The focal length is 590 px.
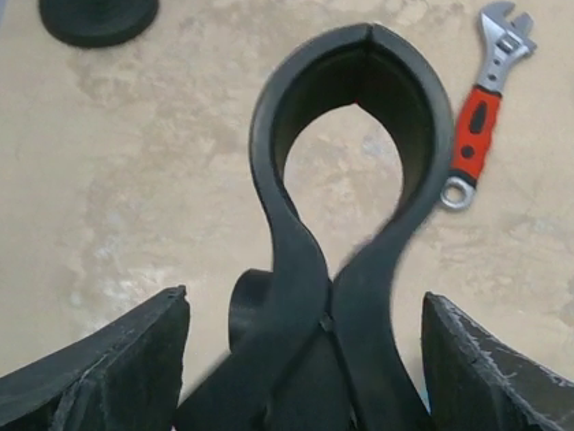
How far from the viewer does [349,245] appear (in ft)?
1.552

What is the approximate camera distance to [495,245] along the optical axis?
476 mm

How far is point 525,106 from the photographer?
21.32 inches

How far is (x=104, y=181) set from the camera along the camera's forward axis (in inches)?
19.39

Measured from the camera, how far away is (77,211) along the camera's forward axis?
1.576ft

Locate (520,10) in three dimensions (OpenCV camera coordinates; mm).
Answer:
(247, -217, 597)

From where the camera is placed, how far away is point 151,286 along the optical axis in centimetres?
45.5

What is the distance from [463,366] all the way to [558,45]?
573 millimetres

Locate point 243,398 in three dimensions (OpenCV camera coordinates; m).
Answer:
(-0.009, 0.038, 0.124)

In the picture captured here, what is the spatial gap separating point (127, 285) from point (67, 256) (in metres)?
0.053

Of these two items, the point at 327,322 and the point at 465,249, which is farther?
the point at 465,249

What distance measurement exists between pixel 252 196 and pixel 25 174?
0.184 metres

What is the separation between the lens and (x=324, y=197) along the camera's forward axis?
0.492m

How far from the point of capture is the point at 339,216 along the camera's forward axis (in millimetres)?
485

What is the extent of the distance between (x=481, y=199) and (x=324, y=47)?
0.397 m

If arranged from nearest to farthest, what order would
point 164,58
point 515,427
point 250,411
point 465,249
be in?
1. point 515,427
2. point 250,411
3. point 465,249
4. point 164,58

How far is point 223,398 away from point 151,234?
36.1 cm

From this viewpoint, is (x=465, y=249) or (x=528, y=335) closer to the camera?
(x=528, y=335)

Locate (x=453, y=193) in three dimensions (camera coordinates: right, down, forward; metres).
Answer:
(0.143, -0.019, 0.492)

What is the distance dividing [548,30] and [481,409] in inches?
23.45

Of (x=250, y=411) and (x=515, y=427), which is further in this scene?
(x=250, y=411)

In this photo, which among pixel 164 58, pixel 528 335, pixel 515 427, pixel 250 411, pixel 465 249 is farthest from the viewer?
pixel 164 58

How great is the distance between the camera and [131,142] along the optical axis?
509mm
